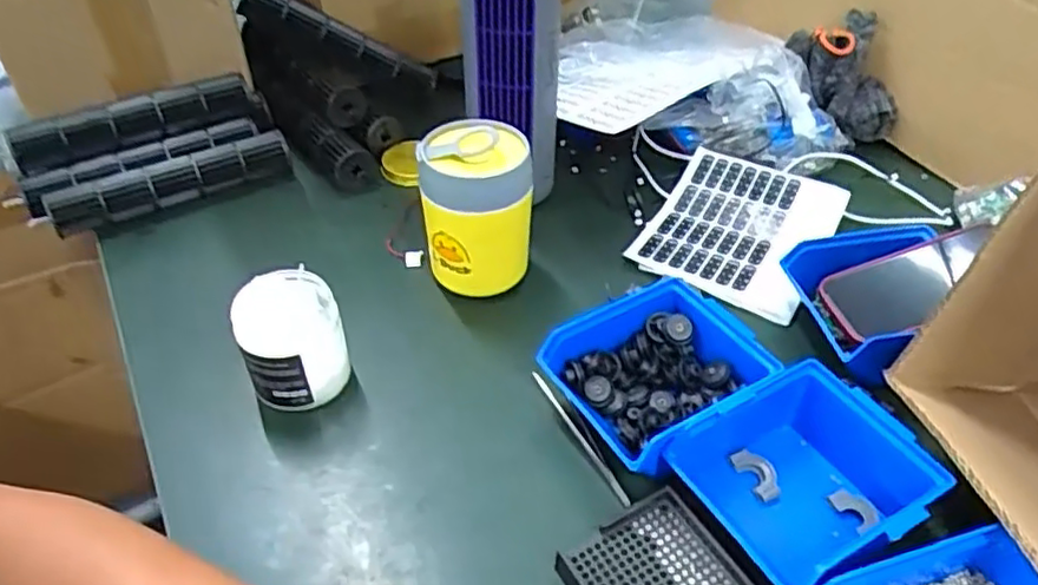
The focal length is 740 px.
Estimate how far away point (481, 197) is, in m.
0.591
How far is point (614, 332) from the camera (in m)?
0.510
